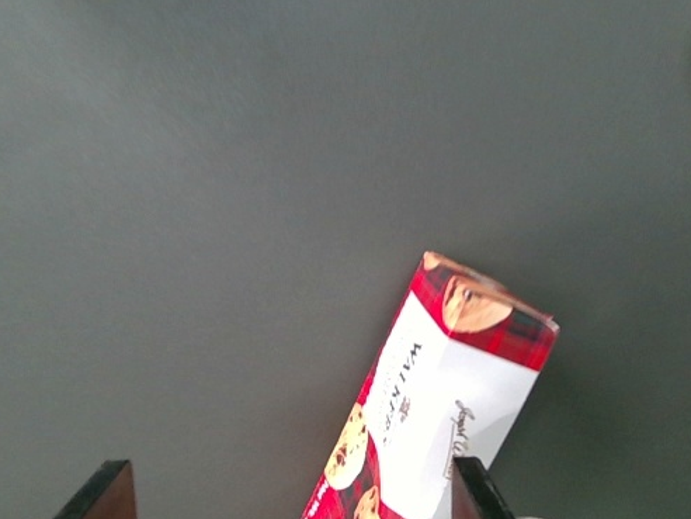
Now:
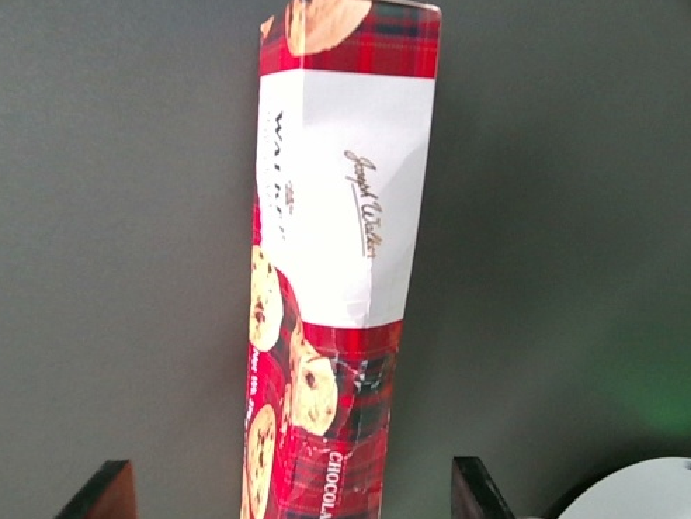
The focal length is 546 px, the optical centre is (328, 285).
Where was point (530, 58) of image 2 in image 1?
[627, 339]
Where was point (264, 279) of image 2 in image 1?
[356, 434]
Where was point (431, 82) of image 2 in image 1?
[536, 373]
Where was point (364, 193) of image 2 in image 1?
[459, 433]
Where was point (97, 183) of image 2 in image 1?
[263, 317]
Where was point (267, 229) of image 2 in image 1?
[374, 402]
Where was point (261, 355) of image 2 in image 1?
[330, 489]
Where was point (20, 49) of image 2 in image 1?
[252, 214]
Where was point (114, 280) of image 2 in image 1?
[244, 388]
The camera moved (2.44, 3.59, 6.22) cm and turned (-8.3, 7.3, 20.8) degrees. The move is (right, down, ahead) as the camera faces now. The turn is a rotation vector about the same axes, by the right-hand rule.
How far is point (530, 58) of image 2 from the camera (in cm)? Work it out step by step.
Same point in image 1: (627, 339)
Lens distortion: small
With the camera's turn undone = (627, 339) rotated by (8.3, -7.3, -20.8) degrees = (531, 168)
Disparity in y = 168 - 58 = 110 px
Pixels from centre = 168 - 285 = -117 px
Depth = (focal length * move down - pixels from centre * move ahead) / disparity = (546 * 3.59 - (-117) * 6.22) / 110 = (1960.14 - (-727.74)) / 110 = 2687.88 / 110 = 24.4 cm
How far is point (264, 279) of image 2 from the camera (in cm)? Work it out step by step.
Same point in image 1: (356, 434)
Lens distortion: small
With the camera's turn undone = (356, 434) rotated by (8.3, -7.3, -20.8) degrees = (324, 346)
Disparity in y = 346 - 279 = 67 px
Pixels from centre = 346 - 285 = 61 px
Depth = (focal length * move down - pixels from centre * move ahead) / disparity = (546 * 3.59 - 61 * 6.22) / 67 = (1960.14 - 379.42) / 67 = 1580.72 / 67 = 23.6 cm
